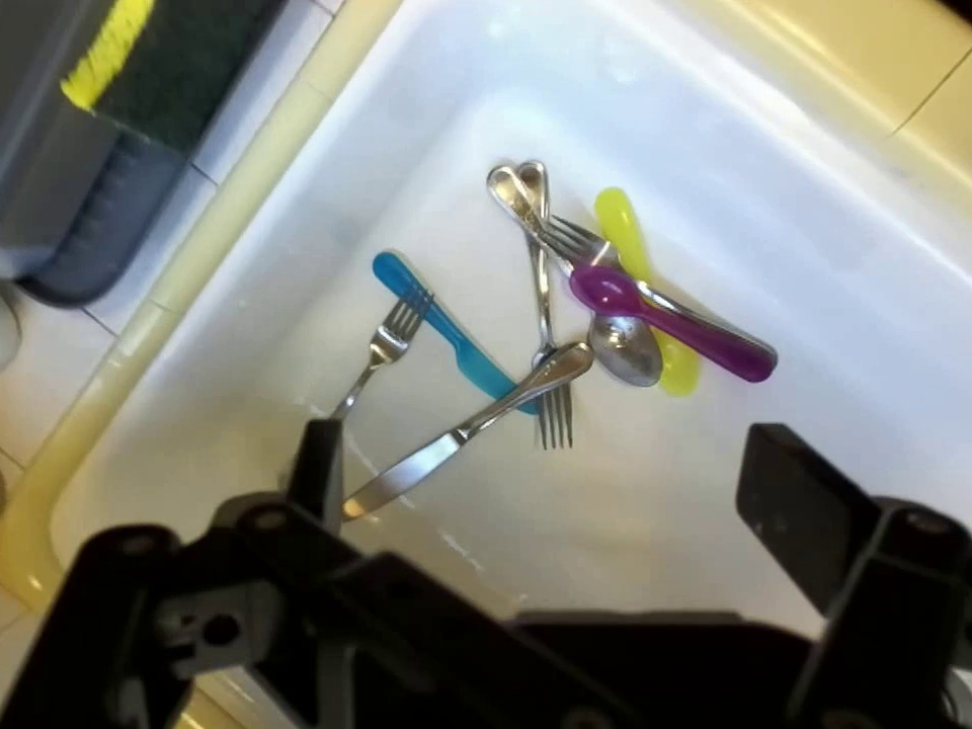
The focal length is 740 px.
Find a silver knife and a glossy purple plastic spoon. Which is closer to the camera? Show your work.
Silver knife: at (457, 441), depth ≈ 58.4 cm
Glossy purple plastic spoon: at (679, 324), depth ≈ 52.8 cm
Compare the depths: 52.8 < 58.4
Closer: glossy purple plastic spoon
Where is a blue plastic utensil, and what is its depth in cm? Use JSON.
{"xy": [477, 366], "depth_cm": 57.4}
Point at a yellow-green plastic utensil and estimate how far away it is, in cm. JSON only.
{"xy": [624, 228], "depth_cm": 53.4}
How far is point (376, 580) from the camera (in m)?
0.093
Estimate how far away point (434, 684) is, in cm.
7.8
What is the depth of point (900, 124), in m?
0.336
